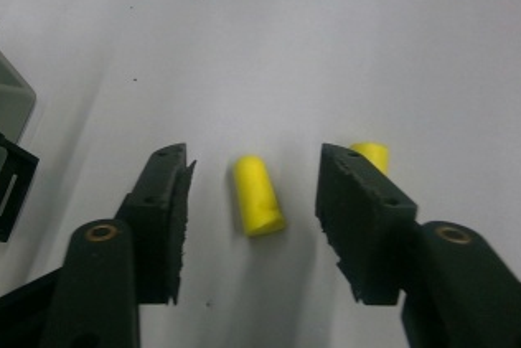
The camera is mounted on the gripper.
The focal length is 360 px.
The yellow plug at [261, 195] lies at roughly 11 cm from the camera.
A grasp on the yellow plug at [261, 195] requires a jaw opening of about 1 cm.
